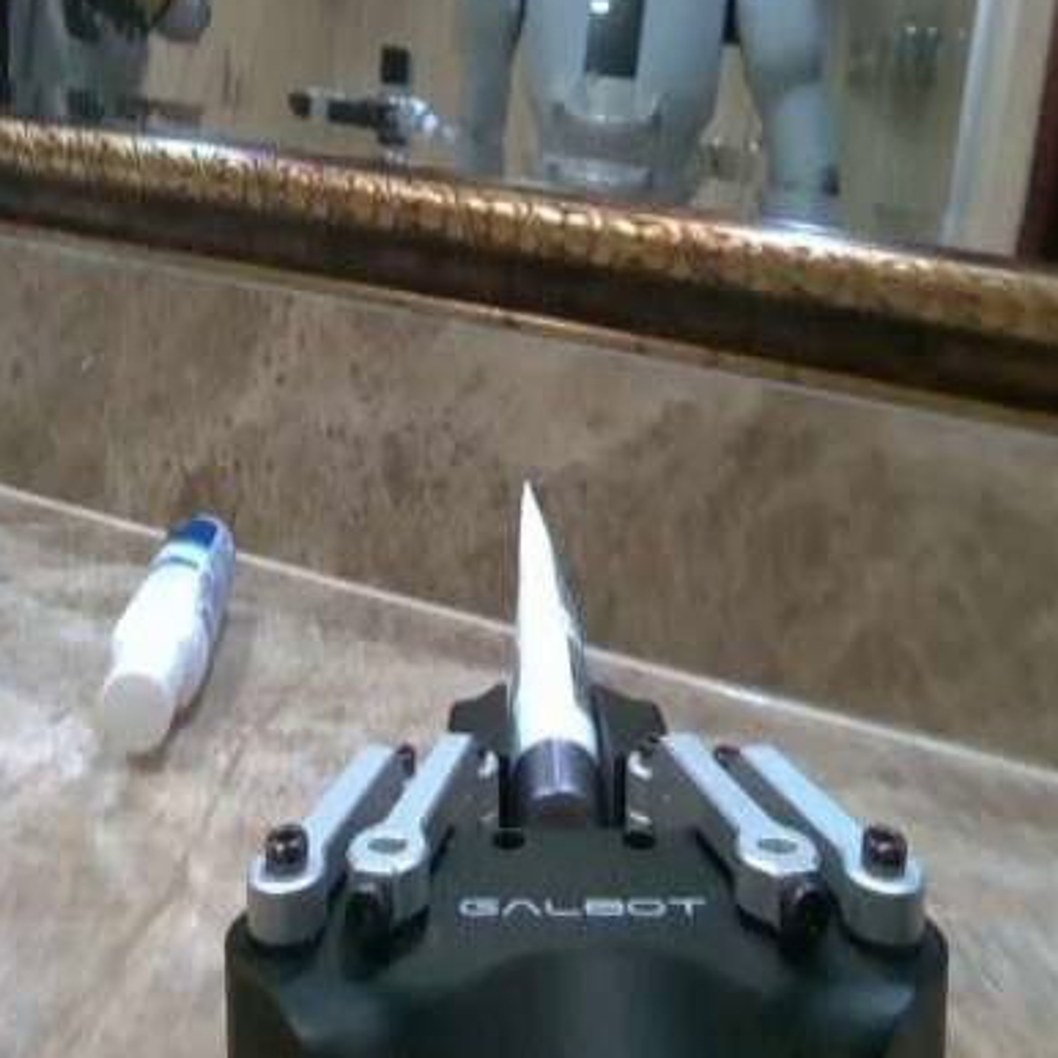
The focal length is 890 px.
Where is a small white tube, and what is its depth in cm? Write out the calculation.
Pixel: (160, 648)
Endpoints: (120, 620), (211, 650)
Size in the image = sqrt((211 - 120)**2 + (650 - 620)**2) = 96 px
Physical size ~ 3.7 cm
Depth = focal length * physical size / size in the image = 890 * 3.7 / 96 = 34.3 cm
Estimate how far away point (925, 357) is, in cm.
42.0
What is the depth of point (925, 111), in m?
2.594
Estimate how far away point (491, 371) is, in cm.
47.9
